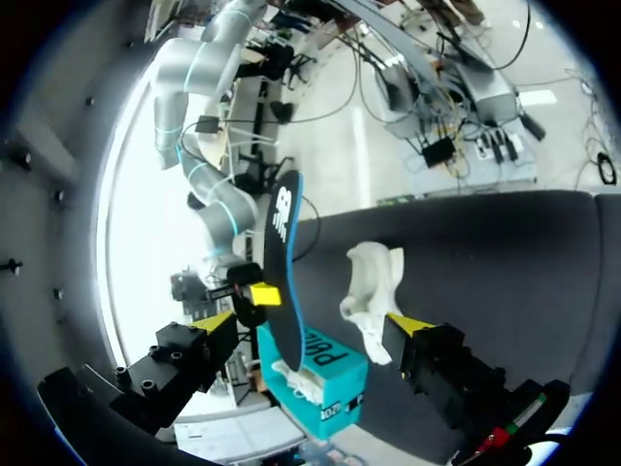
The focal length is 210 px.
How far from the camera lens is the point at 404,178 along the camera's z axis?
3.942 feet

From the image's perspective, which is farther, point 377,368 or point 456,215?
point 377,368

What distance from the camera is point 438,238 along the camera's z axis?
0.360 metres

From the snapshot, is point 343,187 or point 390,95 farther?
point 343,187

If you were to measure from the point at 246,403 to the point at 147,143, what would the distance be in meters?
4.584

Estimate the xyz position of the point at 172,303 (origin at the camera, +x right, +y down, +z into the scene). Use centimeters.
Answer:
(-205.1, 96.0, 240.7)

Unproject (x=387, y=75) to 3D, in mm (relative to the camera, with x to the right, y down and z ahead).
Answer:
(449, -960, 861)

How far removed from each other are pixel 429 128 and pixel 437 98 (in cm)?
19.2

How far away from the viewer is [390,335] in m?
0.093

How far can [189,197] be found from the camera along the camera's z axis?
2622mm

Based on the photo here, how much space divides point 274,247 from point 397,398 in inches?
19.98

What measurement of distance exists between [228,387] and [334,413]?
10.473ft

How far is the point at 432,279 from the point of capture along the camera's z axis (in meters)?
0.364

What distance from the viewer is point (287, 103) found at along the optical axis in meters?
2.459

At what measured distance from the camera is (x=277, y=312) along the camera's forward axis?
256mm

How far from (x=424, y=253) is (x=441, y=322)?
15.2 centimetres

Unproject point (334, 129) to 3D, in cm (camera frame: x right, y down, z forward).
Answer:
(21.9, -104.2, 176.6)

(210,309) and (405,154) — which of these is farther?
(210,309)

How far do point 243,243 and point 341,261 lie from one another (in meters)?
2.893

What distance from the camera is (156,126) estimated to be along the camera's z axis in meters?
0.368

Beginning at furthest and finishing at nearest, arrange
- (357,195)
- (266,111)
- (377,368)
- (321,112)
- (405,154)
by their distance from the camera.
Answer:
(266,111) > (321,112) > (357,195) > (405,154) > (377,368)

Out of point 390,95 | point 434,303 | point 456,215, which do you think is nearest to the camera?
point 456,215

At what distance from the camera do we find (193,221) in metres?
0.414
